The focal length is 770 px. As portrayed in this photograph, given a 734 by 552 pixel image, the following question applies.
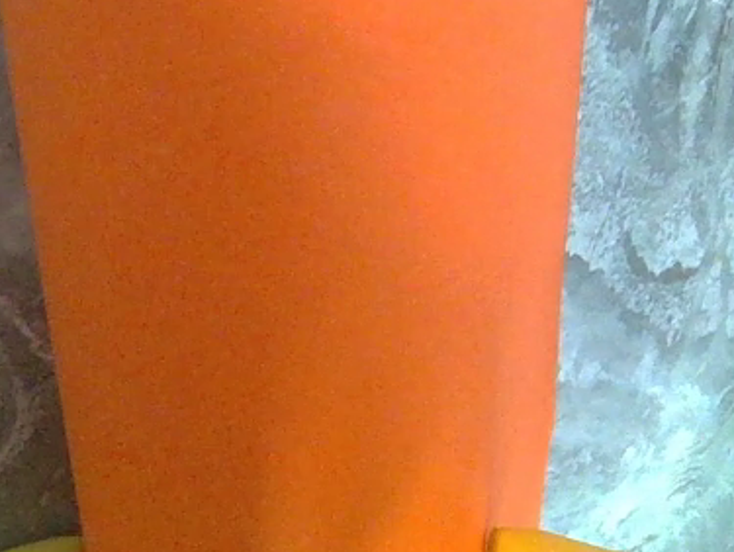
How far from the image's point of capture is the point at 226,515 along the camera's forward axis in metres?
0.082

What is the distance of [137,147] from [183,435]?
0.099ft

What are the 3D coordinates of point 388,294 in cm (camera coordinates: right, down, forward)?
(0.2, 0.2, 8.6)

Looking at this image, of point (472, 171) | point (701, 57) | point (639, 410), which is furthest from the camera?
point (639, 410)

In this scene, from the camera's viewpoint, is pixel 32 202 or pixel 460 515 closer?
pixel 32 202

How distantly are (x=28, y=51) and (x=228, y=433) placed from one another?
43 mm

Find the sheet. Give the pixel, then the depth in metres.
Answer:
(286, 206), 0.076 metres

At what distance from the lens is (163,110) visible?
0.229 feet

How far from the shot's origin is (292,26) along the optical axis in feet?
0.237

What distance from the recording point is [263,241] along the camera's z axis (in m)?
0.076

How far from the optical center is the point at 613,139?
0.496 feet

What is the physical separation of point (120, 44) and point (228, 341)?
0.100 ft

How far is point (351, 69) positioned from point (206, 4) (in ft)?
0.052

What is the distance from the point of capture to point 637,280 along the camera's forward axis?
17.3cm

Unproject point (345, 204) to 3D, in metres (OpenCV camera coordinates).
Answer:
(-0.002, -0.007, 0.080)

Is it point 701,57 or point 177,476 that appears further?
point 701,57

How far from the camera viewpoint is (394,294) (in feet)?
0.284

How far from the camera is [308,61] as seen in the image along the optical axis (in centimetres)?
7.4
